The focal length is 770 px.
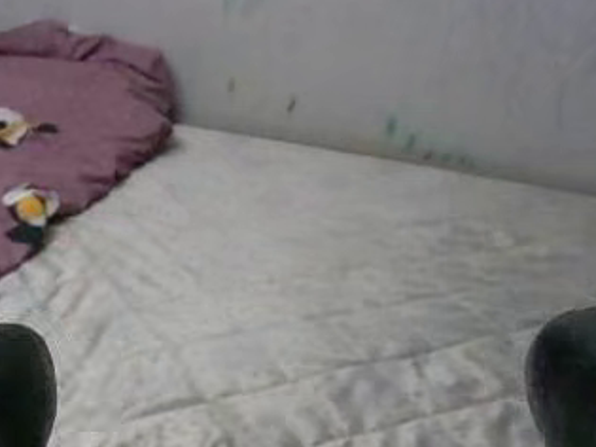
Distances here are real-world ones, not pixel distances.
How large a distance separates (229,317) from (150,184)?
386 millimetres

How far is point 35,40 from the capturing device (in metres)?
1.406

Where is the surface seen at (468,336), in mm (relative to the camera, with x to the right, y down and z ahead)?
(189, 127, 870)

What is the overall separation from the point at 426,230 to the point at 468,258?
0.304ft

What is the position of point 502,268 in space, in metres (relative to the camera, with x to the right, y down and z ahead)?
(0.267, 0.061, 1.036)

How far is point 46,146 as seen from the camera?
1.187m

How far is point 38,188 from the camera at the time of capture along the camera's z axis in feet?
3.381

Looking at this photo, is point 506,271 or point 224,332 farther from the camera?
point 506,271

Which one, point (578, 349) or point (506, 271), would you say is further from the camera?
point (506, 271)

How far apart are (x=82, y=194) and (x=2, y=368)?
3.391 feet

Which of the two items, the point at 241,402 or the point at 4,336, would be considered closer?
the point at 4,336

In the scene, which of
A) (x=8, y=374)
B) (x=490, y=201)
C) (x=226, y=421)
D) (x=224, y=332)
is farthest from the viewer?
(x=490, y=201)

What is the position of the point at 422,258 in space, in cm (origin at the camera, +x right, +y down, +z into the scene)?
(16.3, 4.8, 103.5)

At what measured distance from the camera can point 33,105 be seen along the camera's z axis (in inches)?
50.43

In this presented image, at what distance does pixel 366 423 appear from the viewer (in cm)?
70.6

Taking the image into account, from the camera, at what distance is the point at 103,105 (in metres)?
1.288

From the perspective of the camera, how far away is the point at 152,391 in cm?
71.6

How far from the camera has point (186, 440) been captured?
2.159ft

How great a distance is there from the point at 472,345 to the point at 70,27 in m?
0.993

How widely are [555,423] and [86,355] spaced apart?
2.338 feet

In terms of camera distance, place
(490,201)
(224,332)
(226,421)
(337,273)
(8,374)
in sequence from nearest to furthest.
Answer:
(8,374) < (226,421) < (224,332) < (337,273) < (490,201)

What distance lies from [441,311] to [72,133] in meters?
0.663

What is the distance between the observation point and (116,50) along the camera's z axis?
1400mm
